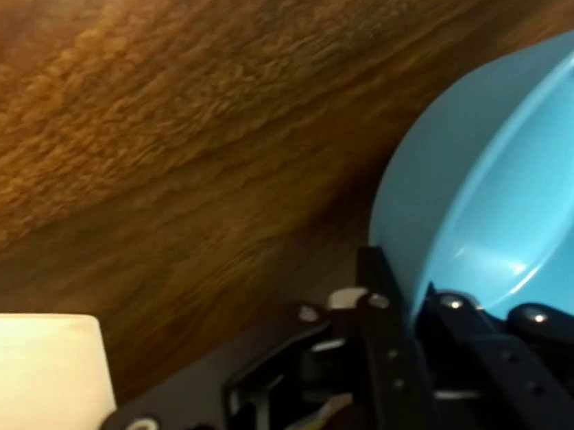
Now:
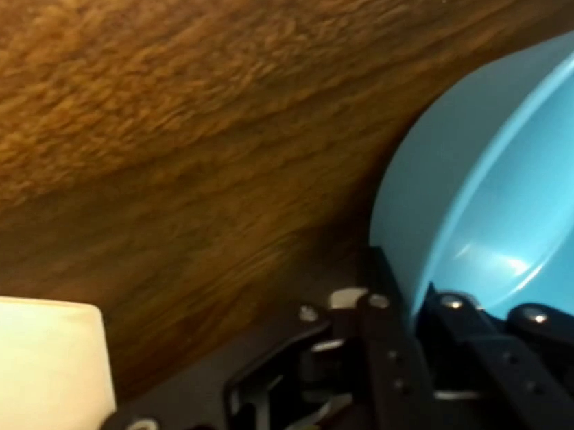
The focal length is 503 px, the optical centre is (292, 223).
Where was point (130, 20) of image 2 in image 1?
[105, 79]
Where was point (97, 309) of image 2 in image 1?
[94, 319]
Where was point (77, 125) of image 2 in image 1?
[67, 167]
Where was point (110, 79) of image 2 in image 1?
[91, 128]
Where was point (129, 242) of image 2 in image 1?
[118, 259]
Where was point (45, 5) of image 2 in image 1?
[35, 75]
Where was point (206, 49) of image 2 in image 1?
[170, 96]
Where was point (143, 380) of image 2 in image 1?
[140, 377]
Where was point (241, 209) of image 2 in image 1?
[212, 224]
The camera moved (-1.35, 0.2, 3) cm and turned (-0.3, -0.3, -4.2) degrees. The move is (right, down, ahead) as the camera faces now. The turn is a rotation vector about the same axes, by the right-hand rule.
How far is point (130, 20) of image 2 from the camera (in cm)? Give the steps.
Same point in image 1: (105, 79)
Lens distortion: small
Without the rotation = (105, 79) rotated by (0.3, 0.3, 4.2) degrees = (119, 63)
Parallax in y = 63 - 20 = 43 px
Pixels from centre = 63 - 223 = -160 px
Depth = (focal length · move down - pixels from centre · move ahead) / parallax = (503 · 0.2 - (-160) · 3) / 43 = (100.6 - (-480)) / 43 = 580.6 / 43 = 13.5 cm
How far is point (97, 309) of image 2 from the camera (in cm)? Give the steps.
Same point in image 1: (94, 319)
Lens distortion: small
Without the rotation = (94, 319) rotated by (0.3, 0.3, 4.2) degrees = (91, 301)
Parallax in y = 301 - 309 = -8 px, too small to triangulate
Estimated depth ≈ 16.4 cm
